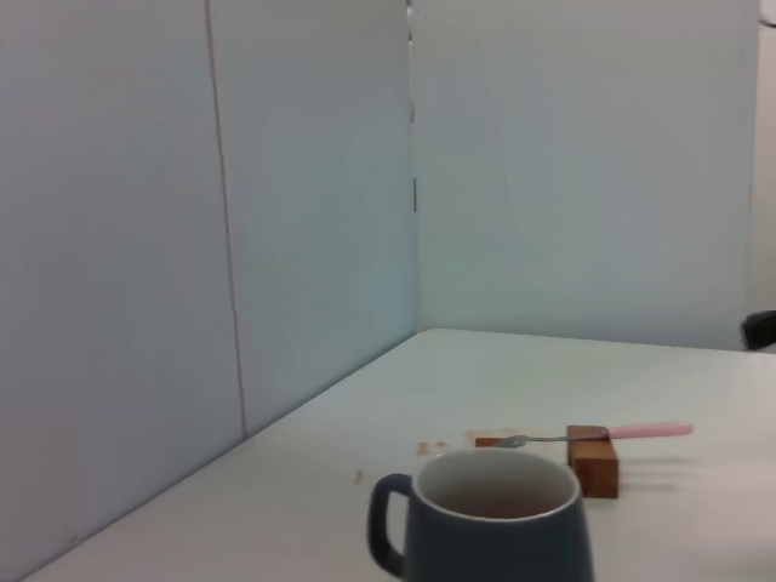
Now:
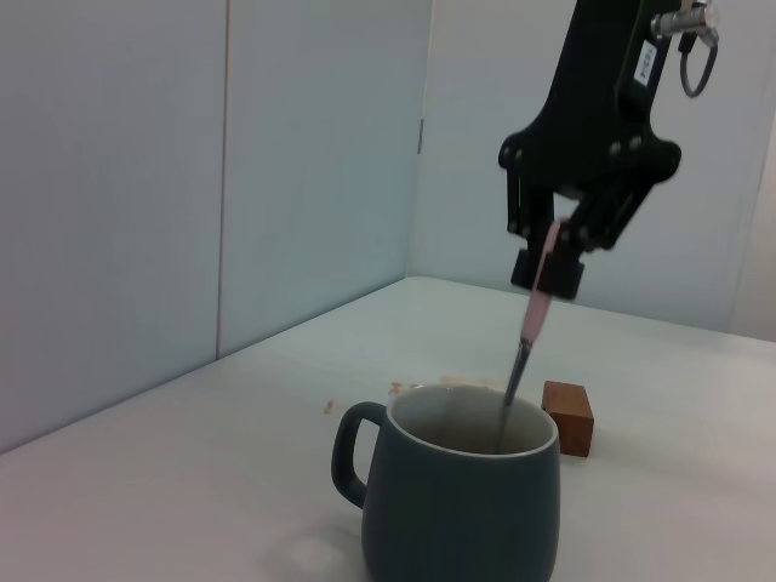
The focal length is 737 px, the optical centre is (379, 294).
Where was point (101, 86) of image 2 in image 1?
[109, 201]
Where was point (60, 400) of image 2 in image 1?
[99, 503]
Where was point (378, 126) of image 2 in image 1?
[374, 192]
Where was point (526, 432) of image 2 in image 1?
[549, 491]
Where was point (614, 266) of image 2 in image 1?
[620, 297]
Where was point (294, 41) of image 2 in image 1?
[284, 128]
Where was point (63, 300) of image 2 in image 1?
[93, 406]
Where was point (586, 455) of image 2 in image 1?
[615, 496]
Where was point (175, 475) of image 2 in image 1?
[217, 566]
